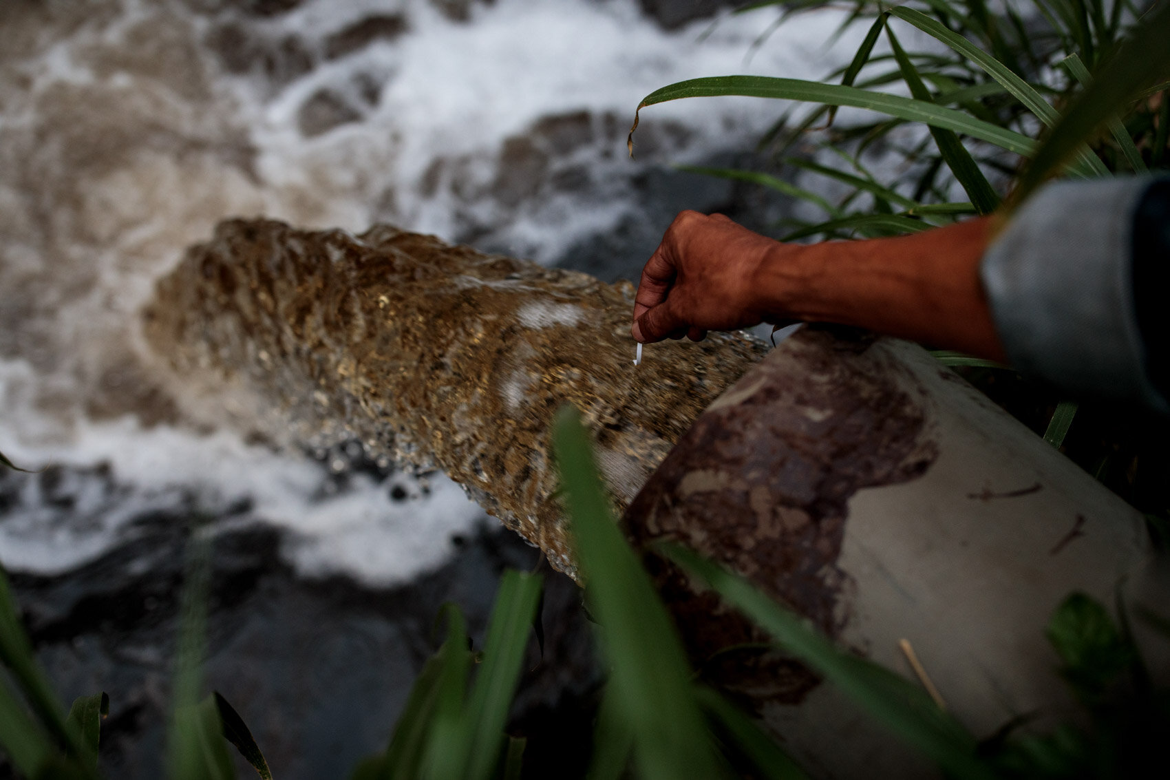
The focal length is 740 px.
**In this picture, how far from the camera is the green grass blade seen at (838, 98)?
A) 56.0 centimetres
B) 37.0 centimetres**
A

